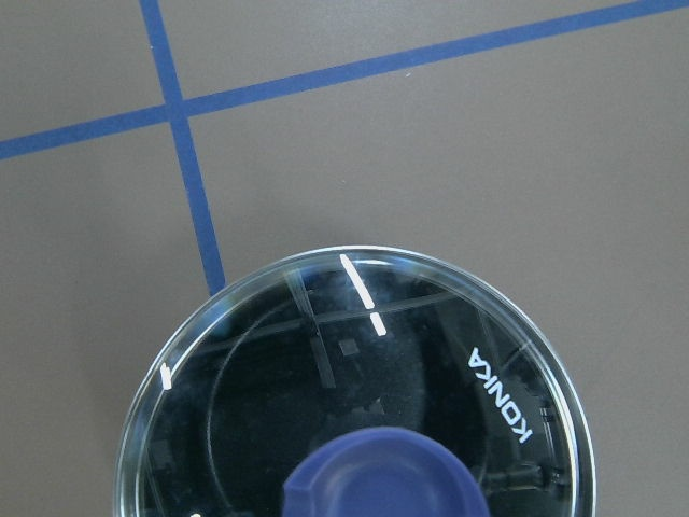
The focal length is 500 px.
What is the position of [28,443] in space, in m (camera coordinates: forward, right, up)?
(0.263, -0.167, -0.097)

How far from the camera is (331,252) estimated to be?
8.96 inches

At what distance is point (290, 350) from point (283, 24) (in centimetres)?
18.6

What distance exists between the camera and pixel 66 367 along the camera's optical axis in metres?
0.267

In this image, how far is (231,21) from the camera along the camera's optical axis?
11.24 inches

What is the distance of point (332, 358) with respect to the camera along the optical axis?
23.2 centimetres

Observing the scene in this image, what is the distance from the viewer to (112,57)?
0.279 metres

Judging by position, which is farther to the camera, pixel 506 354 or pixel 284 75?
pixel 284 75

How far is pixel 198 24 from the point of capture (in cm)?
28.4

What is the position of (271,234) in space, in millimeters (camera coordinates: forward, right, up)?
(278, -41, 15)

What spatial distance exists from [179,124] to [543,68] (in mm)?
214

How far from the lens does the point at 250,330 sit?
0.228 m

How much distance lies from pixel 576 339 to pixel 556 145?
0.113 metres

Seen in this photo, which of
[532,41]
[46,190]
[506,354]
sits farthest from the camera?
[532,41]

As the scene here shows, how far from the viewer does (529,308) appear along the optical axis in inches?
11.25

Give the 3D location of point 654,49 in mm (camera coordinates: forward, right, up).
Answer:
(301, 187, 128)

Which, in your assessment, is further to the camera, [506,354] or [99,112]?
[99,112]

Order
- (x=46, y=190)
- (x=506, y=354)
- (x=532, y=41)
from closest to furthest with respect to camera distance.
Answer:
1. (x=506, y=354)
2. (x=46, y=190)
3. (x=532, y=41)

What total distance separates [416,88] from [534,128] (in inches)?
2.89

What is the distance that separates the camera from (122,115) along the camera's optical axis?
27.8 centimetres

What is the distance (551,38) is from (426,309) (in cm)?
18.9

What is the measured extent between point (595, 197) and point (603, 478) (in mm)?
161
